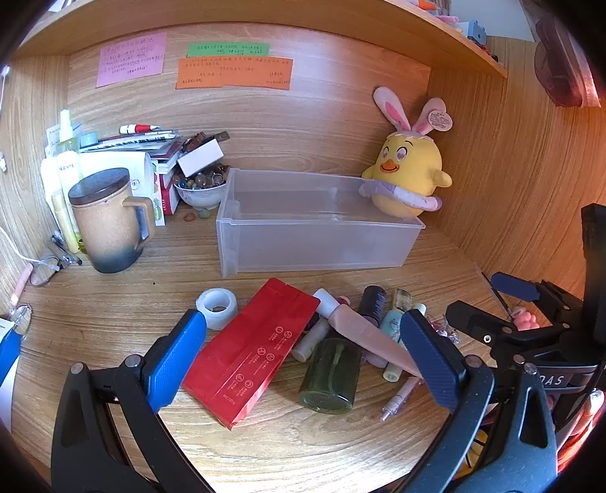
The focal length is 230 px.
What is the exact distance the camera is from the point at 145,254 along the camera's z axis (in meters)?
0.269

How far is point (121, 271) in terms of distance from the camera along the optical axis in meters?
0.234

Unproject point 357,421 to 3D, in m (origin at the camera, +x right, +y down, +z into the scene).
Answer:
(0.044, 0.142, 0.146)

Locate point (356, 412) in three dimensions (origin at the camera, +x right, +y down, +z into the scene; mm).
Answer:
(44, 137, 154)

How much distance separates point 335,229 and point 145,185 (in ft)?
0.842

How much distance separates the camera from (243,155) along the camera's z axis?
1.357ft

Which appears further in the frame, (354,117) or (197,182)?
(354,117)

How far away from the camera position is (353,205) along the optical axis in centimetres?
42.0

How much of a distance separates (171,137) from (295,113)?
233 millimetres

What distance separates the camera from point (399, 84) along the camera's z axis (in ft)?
1.266

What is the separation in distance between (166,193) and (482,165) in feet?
1.775

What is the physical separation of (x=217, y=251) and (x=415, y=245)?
0.321 metres

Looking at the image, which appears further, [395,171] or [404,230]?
[395,171]

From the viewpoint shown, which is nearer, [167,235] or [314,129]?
[167,235]

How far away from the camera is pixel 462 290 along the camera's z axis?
11.47 inches

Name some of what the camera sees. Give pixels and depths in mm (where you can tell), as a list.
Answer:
- red box (252, 351): 161 mm
- clear bin (318, 246)

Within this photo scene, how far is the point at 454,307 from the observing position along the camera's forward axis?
0.414ft

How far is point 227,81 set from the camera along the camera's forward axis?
32.0 centimetres
